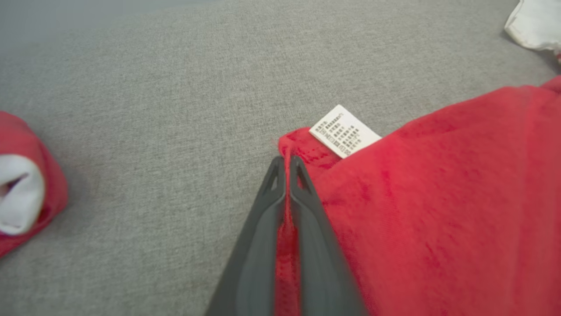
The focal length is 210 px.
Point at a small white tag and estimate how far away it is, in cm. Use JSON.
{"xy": [339, 131], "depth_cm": 11.8}
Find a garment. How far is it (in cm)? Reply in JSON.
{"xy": [41, 185], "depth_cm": 7.5}
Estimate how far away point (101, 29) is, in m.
0.208
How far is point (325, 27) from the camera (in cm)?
18.0
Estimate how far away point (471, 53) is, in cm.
15.5
